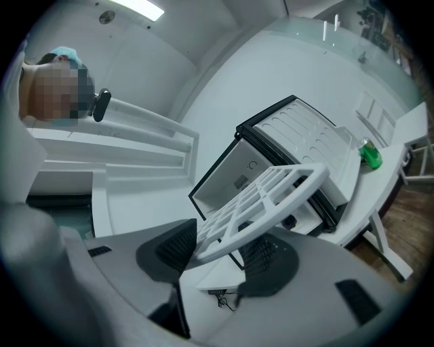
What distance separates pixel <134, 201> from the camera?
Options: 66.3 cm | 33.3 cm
66.3 cm
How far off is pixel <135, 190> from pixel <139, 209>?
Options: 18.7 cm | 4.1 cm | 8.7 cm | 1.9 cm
18.7 cm
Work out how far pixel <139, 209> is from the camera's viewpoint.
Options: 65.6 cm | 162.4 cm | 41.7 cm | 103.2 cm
65.6 cm
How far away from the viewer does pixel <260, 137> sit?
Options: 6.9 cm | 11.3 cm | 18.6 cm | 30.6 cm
30.6 cm
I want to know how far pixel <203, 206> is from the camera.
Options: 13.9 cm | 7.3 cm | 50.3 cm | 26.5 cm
50.3 cm
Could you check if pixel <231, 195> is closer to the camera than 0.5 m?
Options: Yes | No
No
